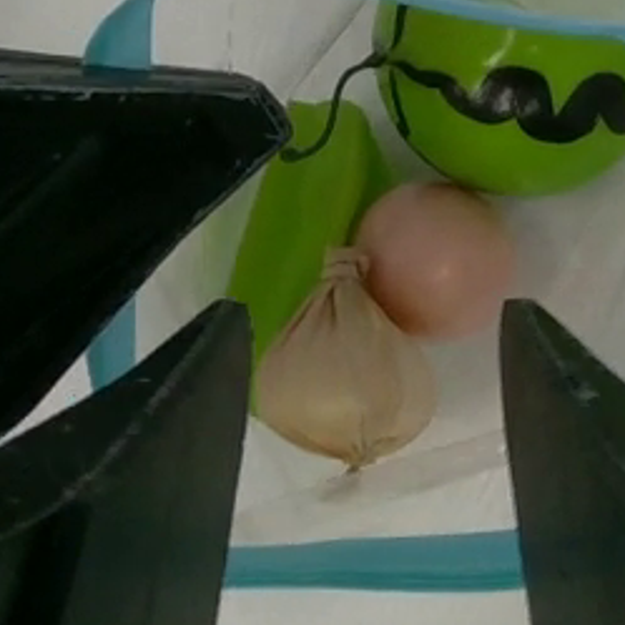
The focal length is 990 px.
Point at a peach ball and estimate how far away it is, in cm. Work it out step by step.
Pixel: (432, 254)
Endpoints: (434, 184), (434, 340)
Apparent size = 340 - 184 = 156 px
True size ~ 4.2 cm
Distance from the camera = focal length * true size / apparent size = 990 * 4.2 / 156 = 26.7 cm
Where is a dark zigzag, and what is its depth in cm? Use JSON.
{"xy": [528, 91], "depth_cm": 24.2}
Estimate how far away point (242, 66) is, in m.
0.345
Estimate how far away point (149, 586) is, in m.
0.088
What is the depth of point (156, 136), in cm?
16.5
